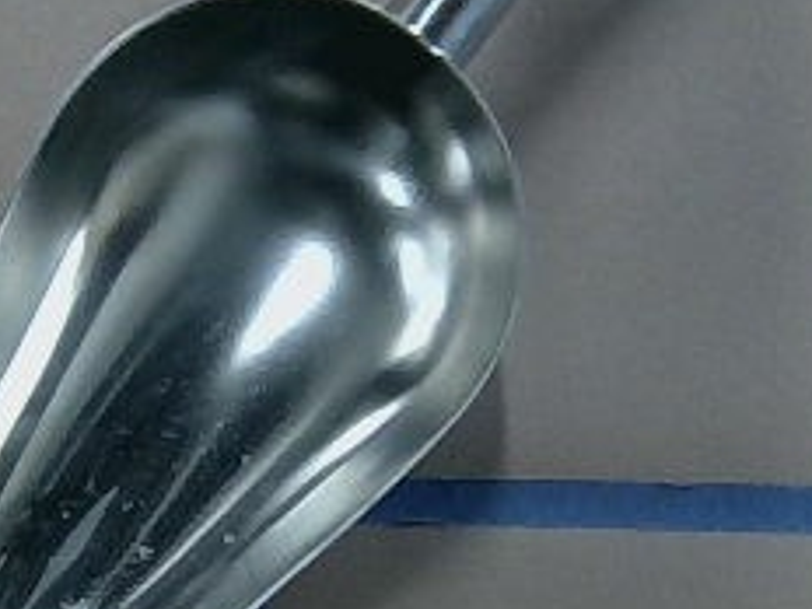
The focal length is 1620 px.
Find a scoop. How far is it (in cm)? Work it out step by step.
Location: (239, 299)
Edge pixels: (103, 57), (517, 263)
Apparent span = sqrt((517 - 103)**2 + (263 - 57)**2) = 462 px
True span ~ 8.8 cm
Distance = focal length * true span / apparent span = 1620 * 8.8 / 462 = 30.9 cm
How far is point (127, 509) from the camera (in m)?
0.33
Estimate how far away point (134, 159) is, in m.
0.32
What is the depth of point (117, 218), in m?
0.32
